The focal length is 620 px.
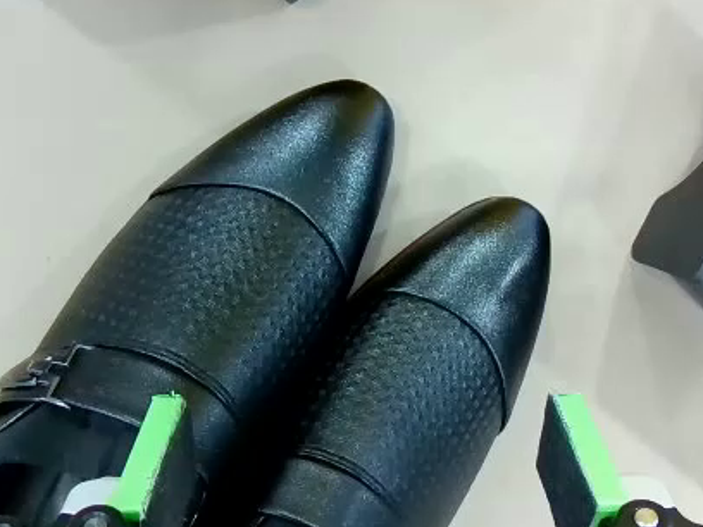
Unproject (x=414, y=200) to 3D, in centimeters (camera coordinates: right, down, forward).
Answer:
(2.8, -2.8, 27.6)

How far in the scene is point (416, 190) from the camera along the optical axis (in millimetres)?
276

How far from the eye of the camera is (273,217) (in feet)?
0.699

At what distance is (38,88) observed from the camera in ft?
0.826

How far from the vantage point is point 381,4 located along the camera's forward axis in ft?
0.932

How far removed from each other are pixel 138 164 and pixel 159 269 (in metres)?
0.076

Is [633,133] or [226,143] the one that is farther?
[633,133]

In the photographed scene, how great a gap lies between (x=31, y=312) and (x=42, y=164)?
0.065 m

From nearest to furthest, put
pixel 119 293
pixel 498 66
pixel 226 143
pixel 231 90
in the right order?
pixel 119 293 < pixel 226 143 < pixel 231 90 < pixel 498 66

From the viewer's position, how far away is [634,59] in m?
0.307

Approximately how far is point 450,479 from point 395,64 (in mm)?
184

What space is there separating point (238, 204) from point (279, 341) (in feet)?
0.169

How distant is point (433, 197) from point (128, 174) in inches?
5.30

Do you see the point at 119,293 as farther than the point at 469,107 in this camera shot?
No

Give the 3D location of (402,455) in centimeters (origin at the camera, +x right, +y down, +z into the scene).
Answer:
(1.6, 6.1, 19.2)

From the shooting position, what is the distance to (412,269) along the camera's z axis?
234mm

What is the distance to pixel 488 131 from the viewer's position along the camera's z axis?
0.938ft

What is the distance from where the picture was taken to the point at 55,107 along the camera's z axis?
0.252 m

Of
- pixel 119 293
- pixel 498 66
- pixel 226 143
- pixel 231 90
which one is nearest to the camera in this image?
pixel 119 293

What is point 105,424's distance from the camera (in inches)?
6.45

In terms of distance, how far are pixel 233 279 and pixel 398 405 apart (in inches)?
2.66

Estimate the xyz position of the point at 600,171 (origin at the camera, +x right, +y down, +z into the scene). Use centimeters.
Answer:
(12.5, -4.6, 29.4)
